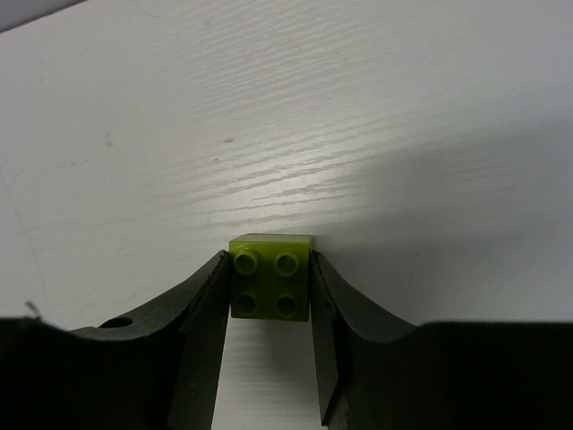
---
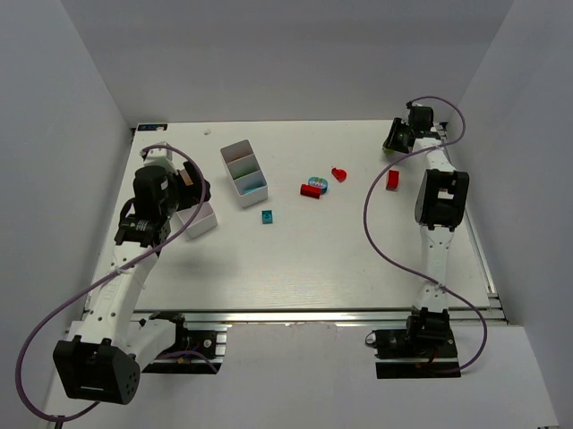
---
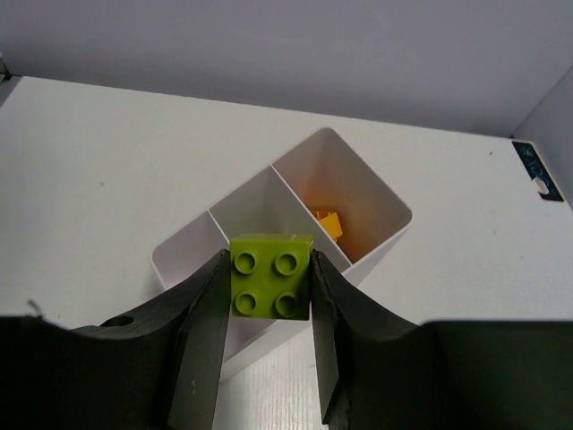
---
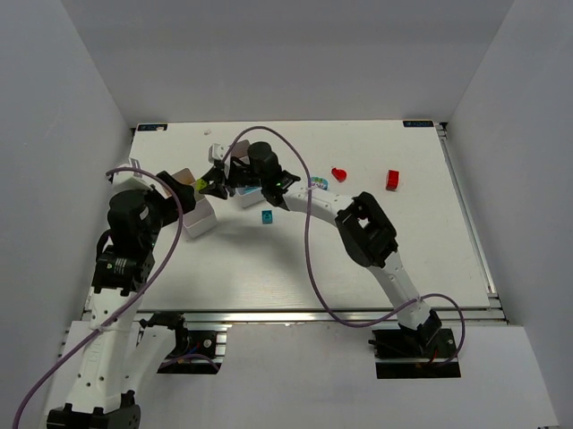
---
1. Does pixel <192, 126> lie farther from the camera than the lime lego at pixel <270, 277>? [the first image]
yes
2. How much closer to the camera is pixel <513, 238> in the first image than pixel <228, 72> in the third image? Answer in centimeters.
33.7
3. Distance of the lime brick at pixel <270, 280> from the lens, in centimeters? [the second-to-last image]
13.5
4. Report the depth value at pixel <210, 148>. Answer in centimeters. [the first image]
15.7
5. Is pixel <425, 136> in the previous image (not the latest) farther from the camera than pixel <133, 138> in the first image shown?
yes
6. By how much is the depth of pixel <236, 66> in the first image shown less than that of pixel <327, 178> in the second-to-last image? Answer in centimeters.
12.7
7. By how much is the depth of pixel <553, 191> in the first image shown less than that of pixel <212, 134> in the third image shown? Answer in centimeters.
29.4
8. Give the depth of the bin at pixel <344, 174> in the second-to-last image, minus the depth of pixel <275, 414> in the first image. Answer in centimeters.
9.8
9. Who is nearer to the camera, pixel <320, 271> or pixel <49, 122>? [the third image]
pixel <320, 271>
